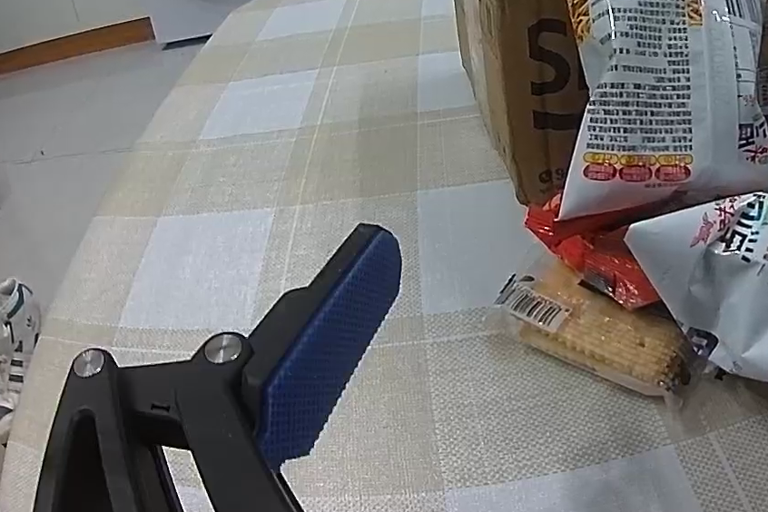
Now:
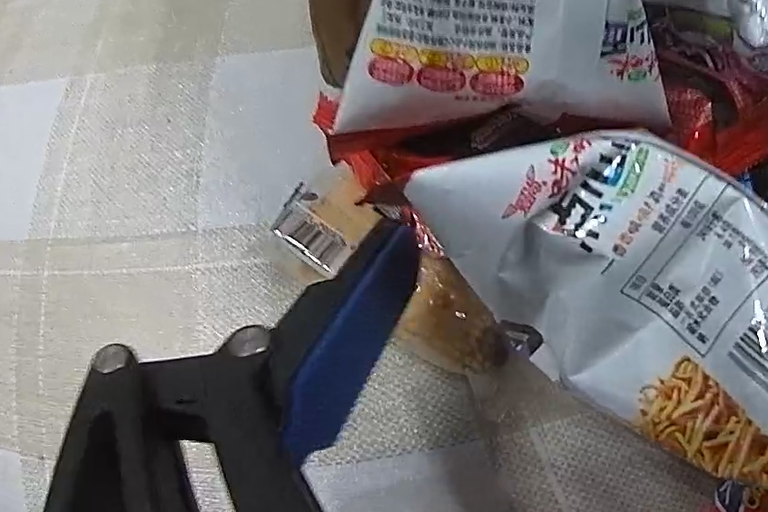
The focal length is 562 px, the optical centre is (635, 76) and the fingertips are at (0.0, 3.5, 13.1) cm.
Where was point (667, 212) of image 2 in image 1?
out of view
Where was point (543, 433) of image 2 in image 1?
[719, 436]
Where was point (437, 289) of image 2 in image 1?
[632, 335]
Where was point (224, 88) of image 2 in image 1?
[428, 213]
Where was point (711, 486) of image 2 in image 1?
out of view
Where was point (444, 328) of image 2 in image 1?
[640, 362]
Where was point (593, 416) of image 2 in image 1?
[759, 414]
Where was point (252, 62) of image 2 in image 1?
[449, 193]
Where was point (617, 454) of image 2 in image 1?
out of view
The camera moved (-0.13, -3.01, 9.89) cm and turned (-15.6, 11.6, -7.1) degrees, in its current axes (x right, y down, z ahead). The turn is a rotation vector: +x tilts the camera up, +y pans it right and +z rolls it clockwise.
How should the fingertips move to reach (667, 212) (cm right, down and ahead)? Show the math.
In image 1: out of view, so can't triangulate
Depth ≈ 10.0 cm
Right of the camera = (x - centre x) · depth / focal length = (667 - 635) · 10.0 / 562 = 0.6 cm
Down from the camera = (y - centre y) · depth / focal length = (212 - 76) · 10.0 / 562 = 2.4 cm
Offset = (right, down, depth) - fingertips = (0.6, 2.4, 10.0) - (0.0, 3.5, 13.1) = (0.6, -1.1, -3.1) cm
Would the fingertips close on that exact spot? maybe
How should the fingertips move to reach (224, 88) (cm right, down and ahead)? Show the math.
In image 1: (428, 213)
Lens distortion: too large to triangulate
Depth ≈ 16.3 cm
Right of the camera ≈ -14.8 cm
Down from the camera ≈ 0.4 cm
Offset = (right, down, depth) - fingertips = (-14.8, 0.4, 16.3) - (0.0, 3.5, 13.1) = (-14.8, -3.1, 3.2) cm
Would the fingertips close on that exact spot? no
